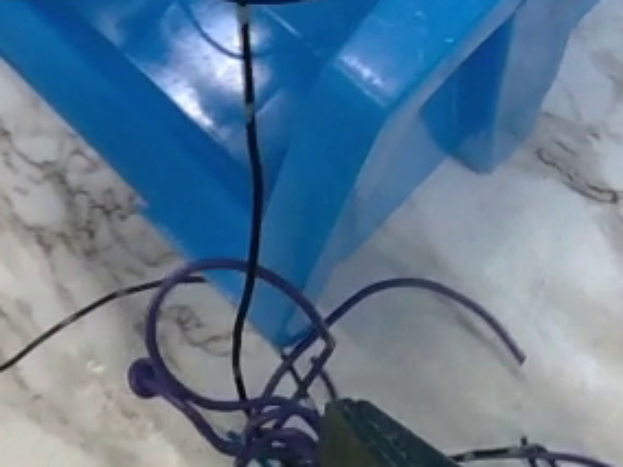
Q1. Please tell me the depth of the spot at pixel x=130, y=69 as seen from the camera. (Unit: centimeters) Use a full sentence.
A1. The depth of the spot at pixel x=130, y=69 is 23 cm.

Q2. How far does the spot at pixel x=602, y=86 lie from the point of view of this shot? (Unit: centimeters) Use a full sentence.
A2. Relative to the camera, the spot at pixel x=602, y=86 sits at a depth of 22 cm.

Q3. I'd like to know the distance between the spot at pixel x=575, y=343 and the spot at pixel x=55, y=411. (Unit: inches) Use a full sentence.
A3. The direct distance between the spot at pixel x=575, y=343 and the spot at pixel x=55, y=411 works out to 5 in.

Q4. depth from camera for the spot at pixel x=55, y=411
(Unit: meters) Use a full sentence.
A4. The depth of the spot at pixel x=55, y=411 is 0.22 m.

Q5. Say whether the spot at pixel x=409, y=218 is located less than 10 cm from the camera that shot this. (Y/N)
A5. N

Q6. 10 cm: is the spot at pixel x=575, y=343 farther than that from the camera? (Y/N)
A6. Y

